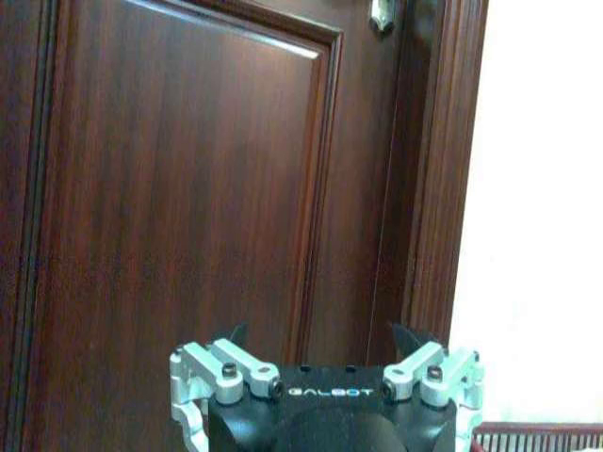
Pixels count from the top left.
Can you tell me which is farther away, pixel [28, 296] or pixel [352, 26]?
My answer is pixel [352, 26].
How far apart are pixel [341, 258] and pixel [518, 41] in real space, point to point?
Around 38.5 cm, point to point.
what's the real distance pixel [336, 108] to pixel [352, 26]
Just about 11.0 cm.
Depth reading at pixel [341, 258]?
About 54.5 cm.
Where along the depth axis is pixel [563, 20], counting from the camera?
Depth: 50.2 cm.
From pixel [563, 20], how far is pixel [167, 113]?
I get 65.0 cm.
How far is pixel [167, 113] from me, looking through this camera?
I'd say 47.6 cm.
